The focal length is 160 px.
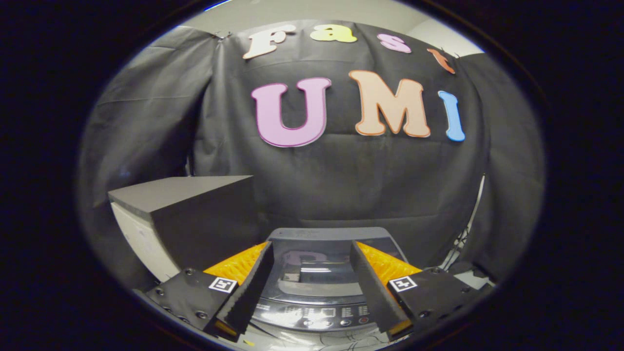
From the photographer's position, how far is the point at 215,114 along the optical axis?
1.693 ft

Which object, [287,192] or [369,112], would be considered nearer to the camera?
[369,112]

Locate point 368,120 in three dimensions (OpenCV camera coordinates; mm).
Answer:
(187, -247, 502)

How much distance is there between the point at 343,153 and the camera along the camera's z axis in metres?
0.544

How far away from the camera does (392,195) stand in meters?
0.556

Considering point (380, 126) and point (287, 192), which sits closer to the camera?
point (380, 126)

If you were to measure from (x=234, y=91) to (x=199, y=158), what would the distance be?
35.8 cm

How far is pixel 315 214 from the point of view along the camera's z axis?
23.60 inches

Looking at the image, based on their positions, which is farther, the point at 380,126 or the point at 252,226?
the point at 380,126

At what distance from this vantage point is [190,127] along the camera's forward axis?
19.10 inches

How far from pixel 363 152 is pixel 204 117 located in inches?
26.47

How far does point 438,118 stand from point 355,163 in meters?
0.451

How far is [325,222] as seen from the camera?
0.602m

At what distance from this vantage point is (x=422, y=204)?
1.797 ft

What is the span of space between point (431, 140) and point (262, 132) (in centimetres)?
66.6

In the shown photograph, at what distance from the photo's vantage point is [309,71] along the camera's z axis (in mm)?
475

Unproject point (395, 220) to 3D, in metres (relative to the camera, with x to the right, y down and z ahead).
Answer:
(0.322, 0.178, 0.568)

